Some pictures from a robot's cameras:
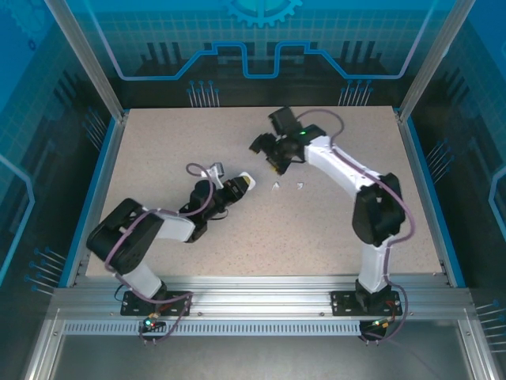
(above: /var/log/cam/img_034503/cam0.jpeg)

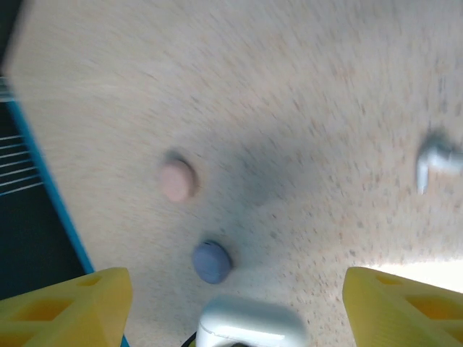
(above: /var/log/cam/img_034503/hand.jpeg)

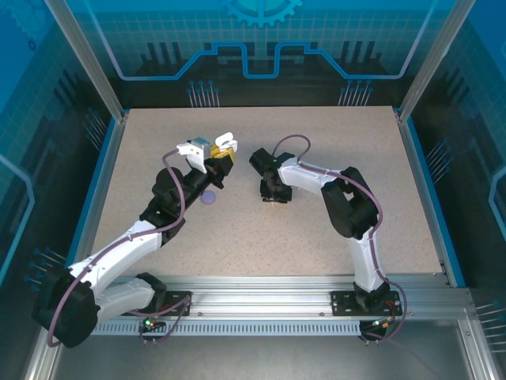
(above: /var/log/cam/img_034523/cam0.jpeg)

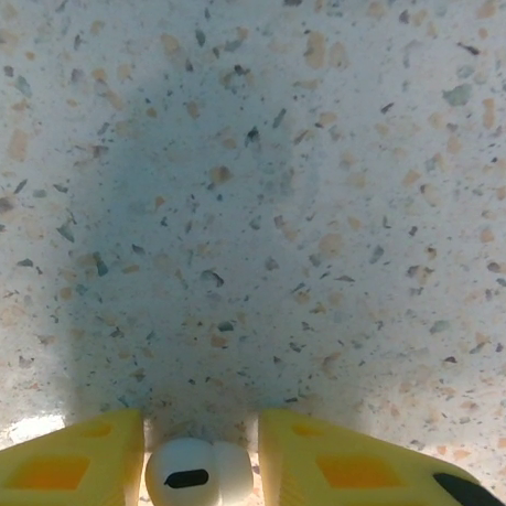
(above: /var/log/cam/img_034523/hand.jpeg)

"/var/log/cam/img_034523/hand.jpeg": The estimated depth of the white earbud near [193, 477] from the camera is 85 millimetres.
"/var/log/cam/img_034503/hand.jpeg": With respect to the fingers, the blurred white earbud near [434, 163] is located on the right.
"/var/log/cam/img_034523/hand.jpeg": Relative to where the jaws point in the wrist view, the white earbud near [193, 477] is 2 millimetres down.
